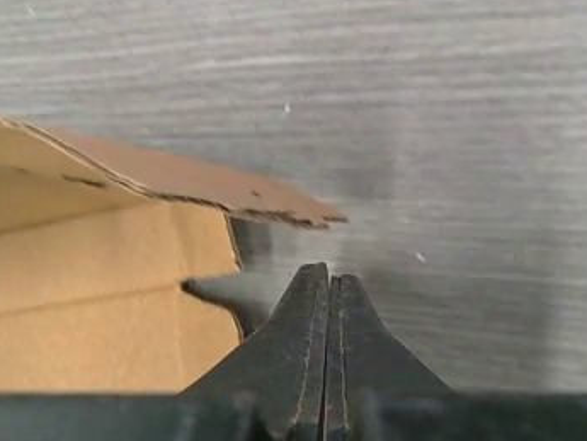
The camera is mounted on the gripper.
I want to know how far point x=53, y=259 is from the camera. 19.3cm
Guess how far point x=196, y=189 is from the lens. 12.0cm
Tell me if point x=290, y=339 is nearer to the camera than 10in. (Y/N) Y
